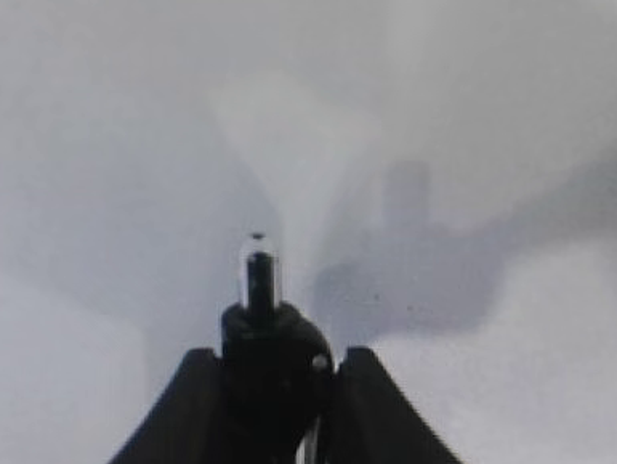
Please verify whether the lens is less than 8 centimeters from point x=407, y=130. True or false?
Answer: False.
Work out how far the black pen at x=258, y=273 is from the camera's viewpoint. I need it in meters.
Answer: Around 0.116 meters.
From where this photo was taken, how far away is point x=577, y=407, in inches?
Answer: Point x=577, y=407 sits about 5.7 inches away.
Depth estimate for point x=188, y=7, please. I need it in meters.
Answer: I'd say 0.124 meters.
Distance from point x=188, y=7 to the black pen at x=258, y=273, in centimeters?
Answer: Best guess: 4.4 centimeters.
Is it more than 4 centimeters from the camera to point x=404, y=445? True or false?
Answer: True.
